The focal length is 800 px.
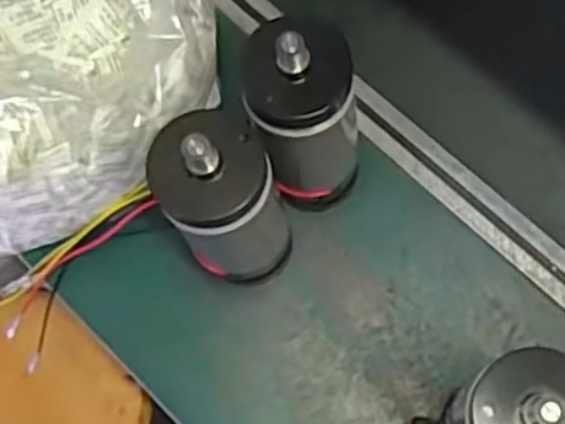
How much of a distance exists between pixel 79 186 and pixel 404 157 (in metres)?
0.292

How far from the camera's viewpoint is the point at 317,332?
2.311 ft

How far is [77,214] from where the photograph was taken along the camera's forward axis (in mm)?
700

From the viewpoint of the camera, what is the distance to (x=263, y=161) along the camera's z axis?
0.545 metres

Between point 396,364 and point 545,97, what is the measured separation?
31.8cm

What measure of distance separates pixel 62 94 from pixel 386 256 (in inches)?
12.28

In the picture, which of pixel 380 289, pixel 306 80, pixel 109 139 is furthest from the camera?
pixel 380 289

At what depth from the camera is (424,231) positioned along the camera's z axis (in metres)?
0.730

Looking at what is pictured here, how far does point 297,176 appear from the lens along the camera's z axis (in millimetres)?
684

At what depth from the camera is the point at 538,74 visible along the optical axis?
0.794 metres

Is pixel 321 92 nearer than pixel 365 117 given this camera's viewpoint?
Yes

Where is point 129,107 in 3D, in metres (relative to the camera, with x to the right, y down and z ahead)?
(-0.119, -0.082, 0.643)

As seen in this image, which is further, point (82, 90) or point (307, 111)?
point (82, 90)

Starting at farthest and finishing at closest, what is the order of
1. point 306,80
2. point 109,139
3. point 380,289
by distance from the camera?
point 380,289, point 109,139, point 306,80

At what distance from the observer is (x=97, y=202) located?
695 mm

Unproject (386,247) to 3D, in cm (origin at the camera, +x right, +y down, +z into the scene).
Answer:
(9.5, 3.2, 72.8)

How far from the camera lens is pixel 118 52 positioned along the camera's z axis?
2.481 ft

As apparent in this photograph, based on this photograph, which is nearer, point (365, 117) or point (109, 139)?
point (109, 139)

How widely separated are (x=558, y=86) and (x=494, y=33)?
0.274 feet

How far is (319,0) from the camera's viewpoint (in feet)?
2.652

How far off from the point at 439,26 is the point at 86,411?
2.009ft

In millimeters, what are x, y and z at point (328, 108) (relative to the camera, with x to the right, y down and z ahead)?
(33, -73, 566)
